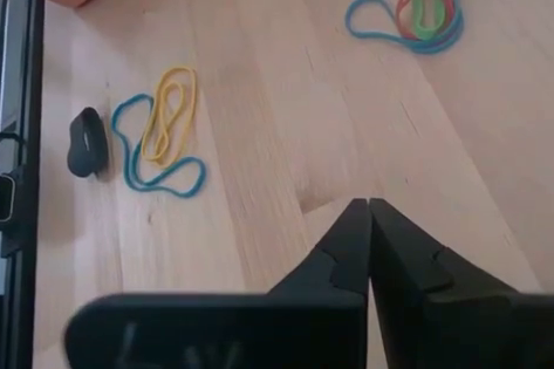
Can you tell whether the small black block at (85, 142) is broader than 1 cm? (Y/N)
Y.

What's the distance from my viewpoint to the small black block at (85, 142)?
0.295 m.

